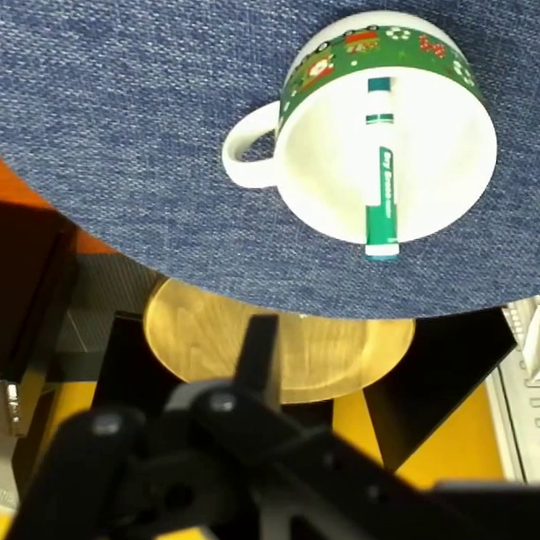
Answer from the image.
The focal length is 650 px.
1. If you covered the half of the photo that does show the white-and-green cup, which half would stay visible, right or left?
left
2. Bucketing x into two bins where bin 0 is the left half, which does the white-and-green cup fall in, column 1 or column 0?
column 1
